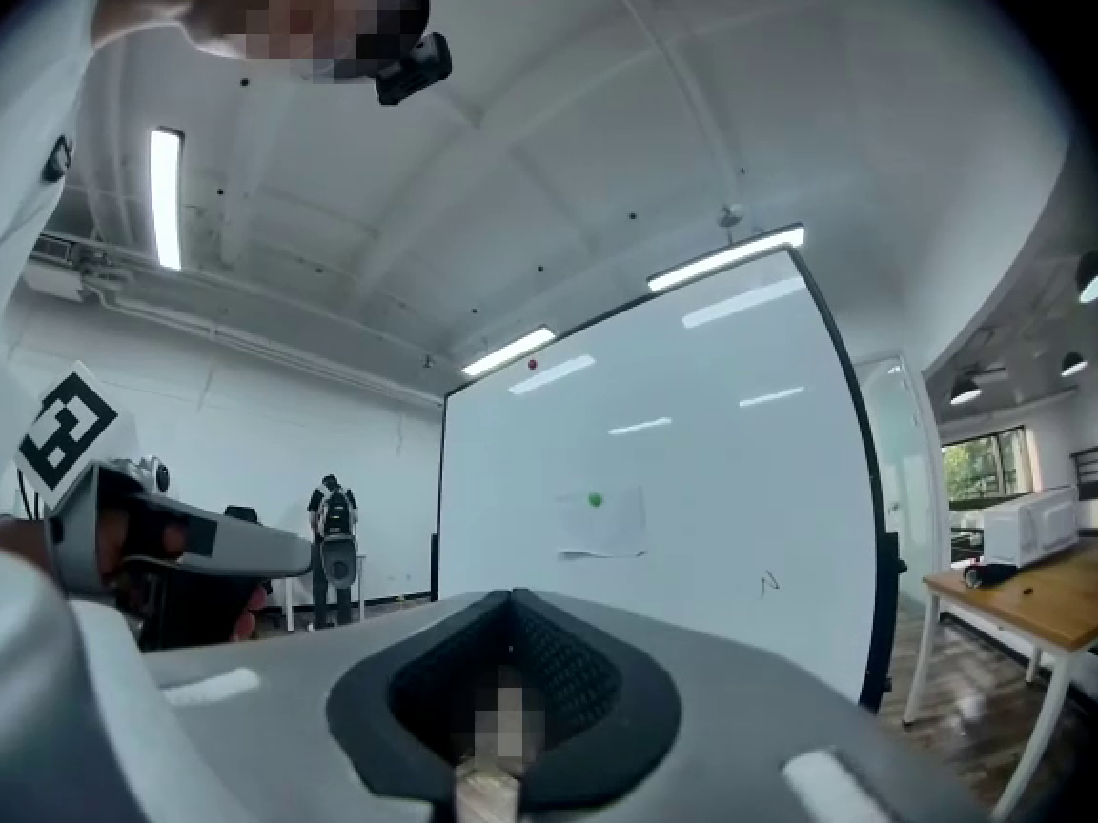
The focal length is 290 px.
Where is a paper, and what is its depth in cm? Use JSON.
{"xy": [597, 524], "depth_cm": 60.1}
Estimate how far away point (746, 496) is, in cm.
41.0
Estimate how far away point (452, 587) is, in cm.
90.2
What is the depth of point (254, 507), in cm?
229.7
